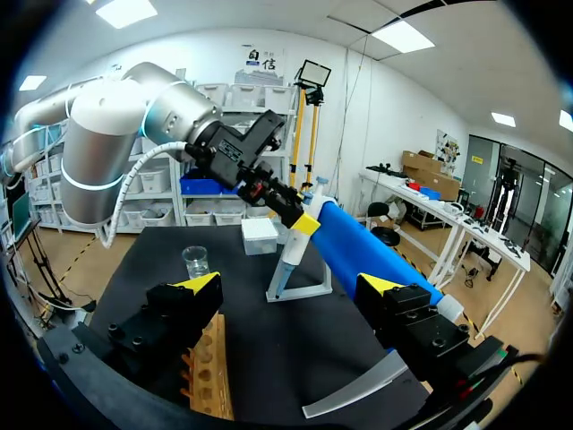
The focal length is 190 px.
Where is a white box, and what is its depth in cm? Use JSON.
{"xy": [260, 232], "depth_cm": 58.0}
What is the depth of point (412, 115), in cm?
257.3
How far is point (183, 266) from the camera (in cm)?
47.2
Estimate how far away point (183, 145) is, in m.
0.17
